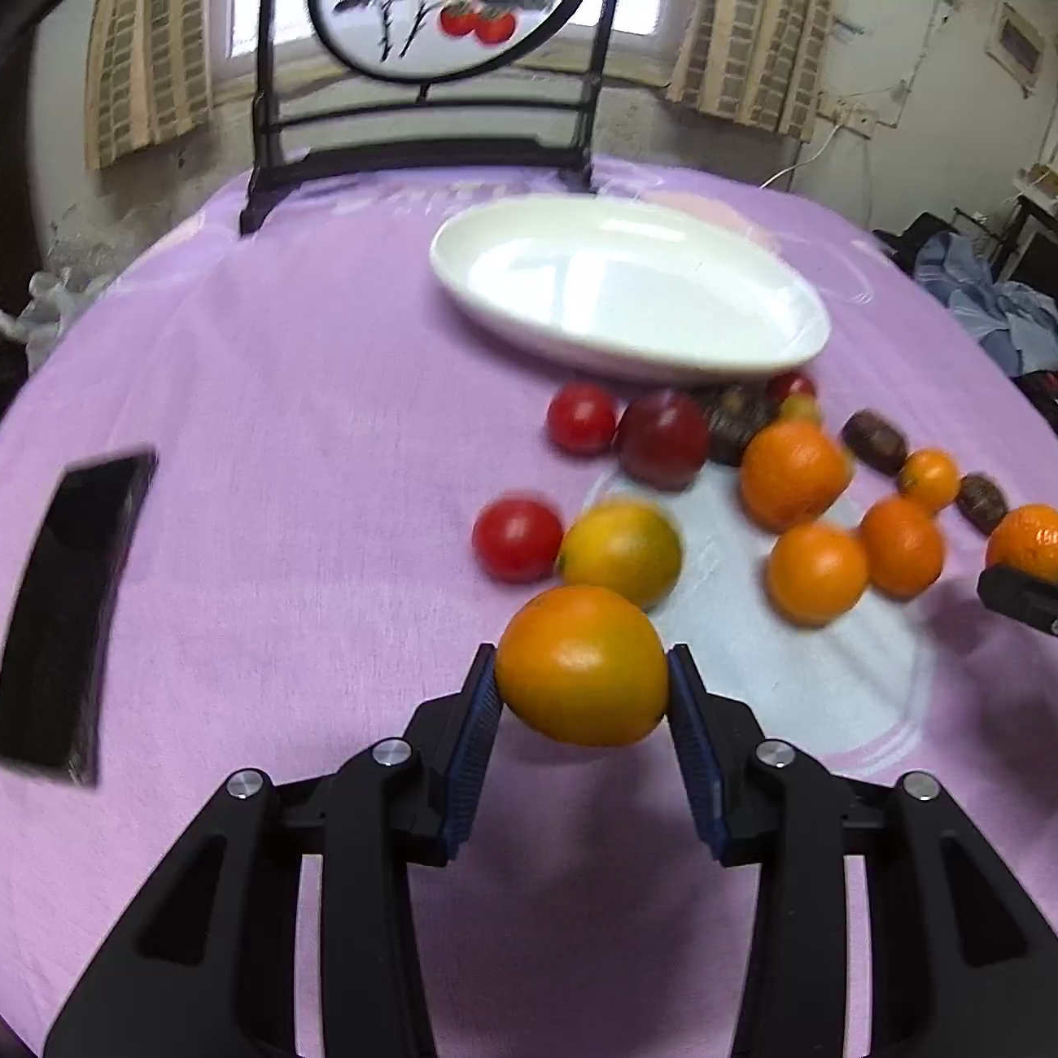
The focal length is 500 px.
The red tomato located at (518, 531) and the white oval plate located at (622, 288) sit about 22.2 centimeters from each other.
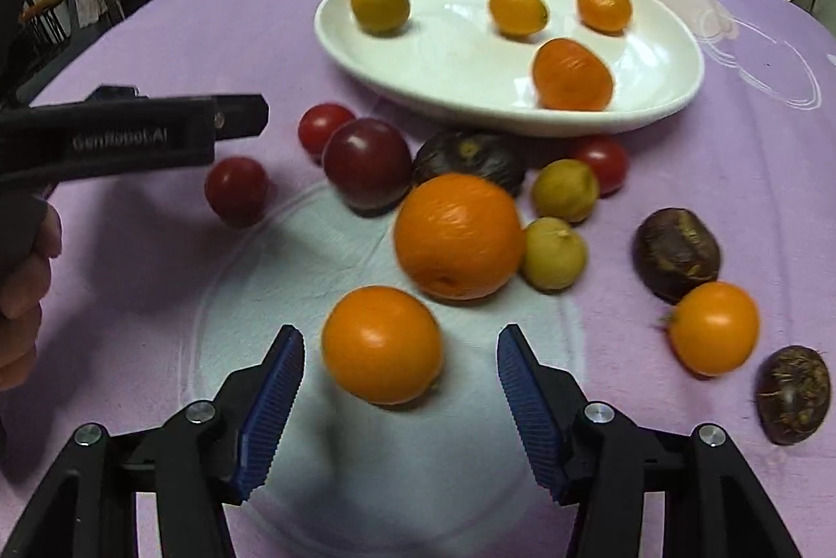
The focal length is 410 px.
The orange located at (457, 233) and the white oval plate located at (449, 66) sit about 14.4 centimeters from each other.
